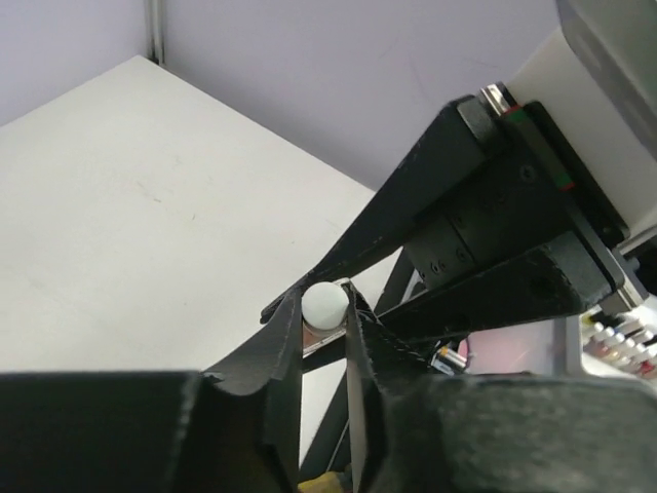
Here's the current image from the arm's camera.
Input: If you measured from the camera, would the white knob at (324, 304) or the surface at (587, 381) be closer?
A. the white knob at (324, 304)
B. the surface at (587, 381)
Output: B
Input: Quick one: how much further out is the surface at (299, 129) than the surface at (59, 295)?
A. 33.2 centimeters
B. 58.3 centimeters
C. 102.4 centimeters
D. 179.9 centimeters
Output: A
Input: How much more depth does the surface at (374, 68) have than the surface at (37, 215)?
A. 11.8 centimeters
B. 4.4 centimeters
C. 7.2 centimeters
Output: A
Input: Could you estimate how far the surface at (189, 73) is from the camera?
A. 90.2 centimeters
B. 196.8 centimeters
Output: A
